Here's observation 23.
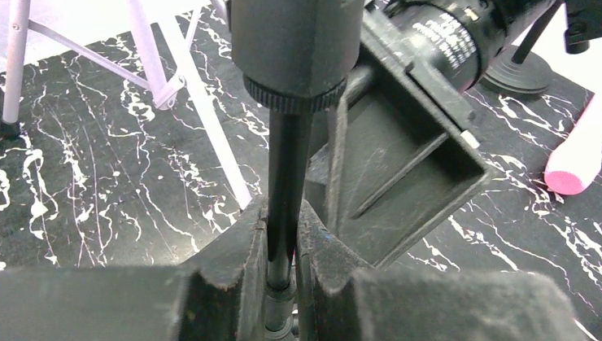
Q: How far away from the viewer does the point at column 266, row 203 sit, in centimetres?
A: 13.7 cm.
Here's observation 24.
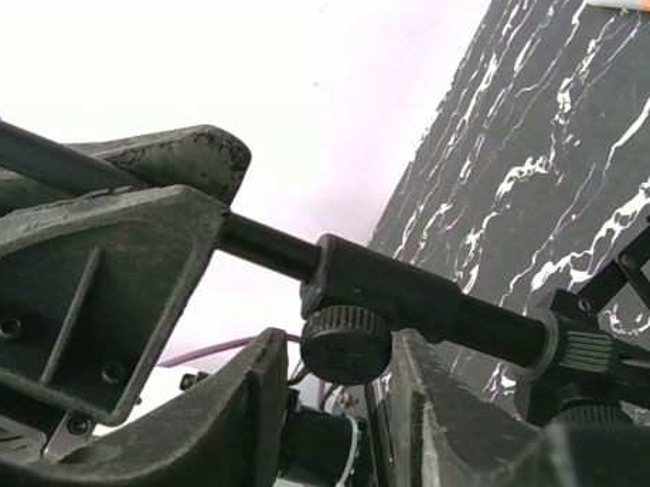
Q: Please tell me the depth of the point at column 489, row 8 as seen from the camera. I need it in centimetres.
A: 60.6 cm.
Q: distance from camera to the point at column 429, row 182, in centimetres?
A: 59.5 cm.
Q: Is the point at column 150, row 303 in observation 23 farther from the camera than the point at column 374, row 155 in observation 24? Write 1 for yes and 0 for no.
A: 0
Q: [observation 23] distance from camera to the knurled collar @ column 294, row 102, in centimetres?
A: 7.1 cm.
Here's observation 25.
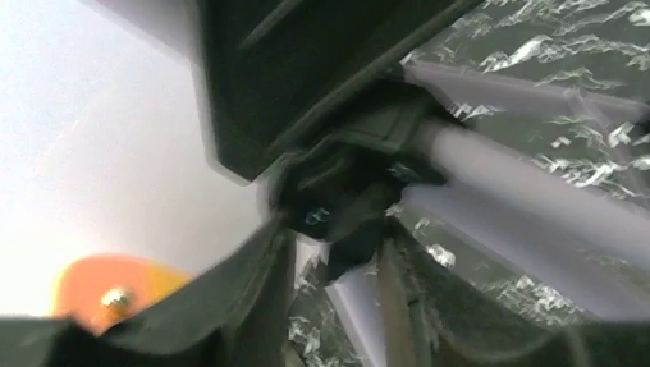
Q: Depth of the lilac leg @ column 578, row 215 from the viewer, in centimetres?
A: 12.0 cm.
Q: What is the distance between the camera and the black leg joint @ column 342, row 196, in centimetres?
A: 13.8 cm.
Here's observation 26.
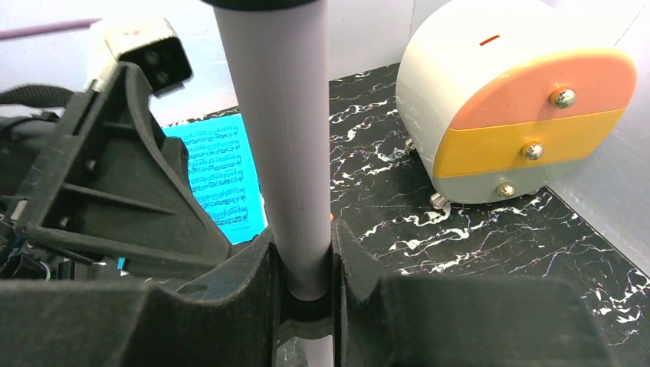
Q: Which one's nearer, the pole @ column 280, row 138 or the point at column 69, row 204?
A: The pole @ column 280, row 138.
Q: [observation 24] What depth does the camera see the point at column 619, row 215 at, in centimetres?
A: 30.0 cm.
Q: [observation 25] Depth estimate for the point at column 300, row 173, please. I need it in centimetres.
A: 14.0 cm.
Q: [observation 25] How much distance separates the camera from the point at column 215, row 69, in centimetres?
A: 11.5 cm.
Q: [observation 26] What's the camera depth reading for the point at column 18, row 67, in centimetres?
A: 50.6 cm.
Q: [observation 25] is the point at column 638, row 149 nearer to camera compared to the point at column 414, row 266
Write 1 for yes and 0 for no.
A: 0
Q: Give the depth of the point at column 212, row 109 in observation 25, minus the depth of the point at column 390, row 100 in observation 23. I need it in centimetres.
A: -2.4 cm.
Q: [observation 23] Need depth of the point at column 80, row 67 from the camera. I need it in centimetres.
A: 47.4 cm.
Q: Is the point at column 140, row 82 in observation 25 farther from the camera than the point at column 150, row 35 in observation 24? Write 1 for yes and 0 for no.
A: 0
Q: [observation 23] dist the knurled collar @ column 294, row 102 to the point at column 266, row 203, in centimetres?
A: 7.2 cm.
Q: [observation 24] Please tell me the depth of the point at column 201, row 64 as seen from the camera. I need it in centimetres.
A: 65.9 cm.
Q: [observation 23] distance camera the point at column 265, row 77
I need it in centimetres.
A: 6.8 cm.
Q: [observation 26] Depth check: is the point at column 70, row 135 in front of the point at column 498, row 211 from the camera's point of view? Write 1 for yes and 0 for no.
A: 1
